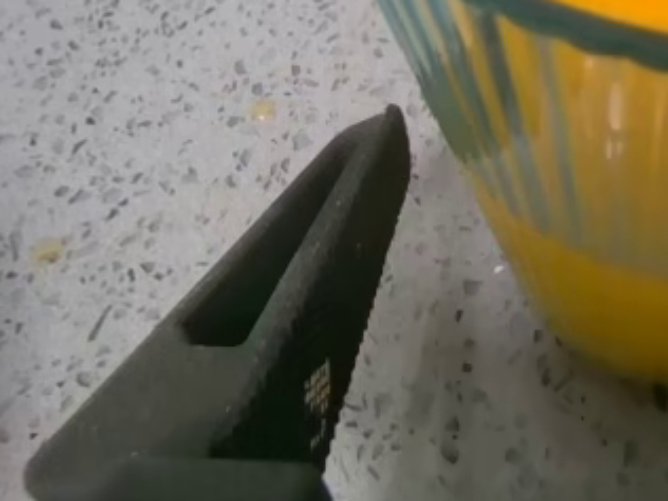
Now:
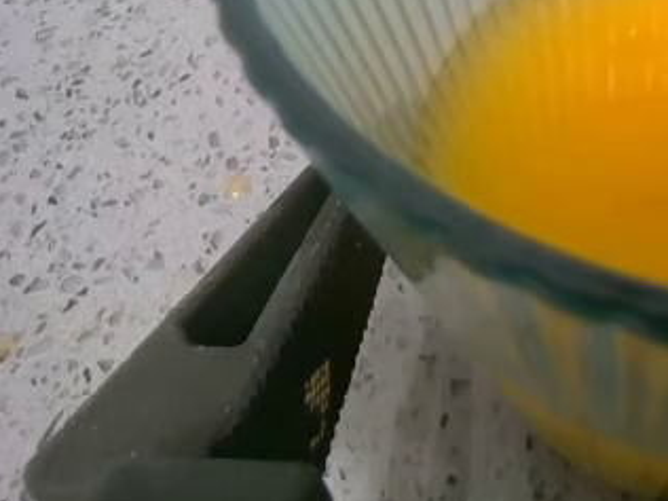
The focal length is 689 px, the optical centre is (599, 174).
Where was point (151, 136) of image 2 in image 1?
[180, 64]
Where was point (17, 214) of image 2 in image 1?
[58, 133]
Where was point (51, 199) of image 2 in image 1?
[89, 120]
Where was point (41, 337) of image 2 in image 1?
[87, 241]
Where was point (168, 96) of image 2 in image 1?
[194, 27]
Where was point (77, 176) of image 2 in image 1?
[112, 100]
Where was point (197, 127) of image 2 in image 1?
[223, 56]
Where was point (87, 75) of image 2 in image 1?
[117, 7]
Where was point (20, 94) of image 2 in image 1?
[54, 24]
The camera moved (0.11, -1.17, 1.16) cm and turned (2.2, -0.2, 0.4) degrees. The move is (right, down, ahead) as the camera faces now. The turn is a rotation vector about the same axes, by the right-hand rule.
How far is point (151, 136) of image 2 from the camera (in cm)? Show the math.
In image 1: (180, 64)
Lens distortion: small
With the camera's turn undone = (180, 64) rotated by (-2.2, 0.2, -0.4) degrees = (185, 94)
Shift in y = 94 − 136 = -42 px
Pixels from centre = 94 − 174 = -80 px
Depth = (focal length × move down − pixels from centre × move ahead) ÷ shift = (689 × (-1.17) − (-80) × 1.16) ÷ (-42) = (-806.13 − (-92.8)) ÷ (-42) = -713.33 ÷ (-42) = 17.0 cm
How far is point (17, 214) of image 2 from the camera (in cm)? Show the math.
In image 1: (58, 133)
Lens distortion: too large to triangulate
Depth by eye ≈ 15.4 cm
